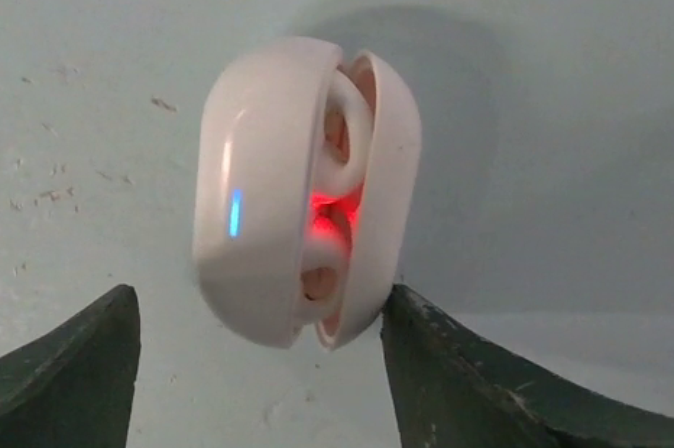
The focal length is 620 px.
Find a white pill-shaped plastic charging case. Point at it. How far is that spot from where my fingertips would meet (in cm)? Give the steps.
Where the fingertips would meet: pixel (260, 298), depth ≈ 14.9 cm
White pill-shaped plastic charging case: pixel (310, 116), depth ≈ 11.0 cm
Forward = object depth − fingertip depth = 11.0 − 14.9 = -3.9 cm
Right of the fingertips ≈ 0.9 cm
Down from the fingertips ≈ -3.7 cm
Straight-line distance = √(forward² + right² + down²) = √((-3.9)² + 0.9² + (-3.7)²) = 5.5 cm
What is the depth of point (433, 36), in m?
0.128
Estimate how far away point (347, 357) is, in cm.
15.9
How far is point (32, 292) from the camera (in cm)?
17.1
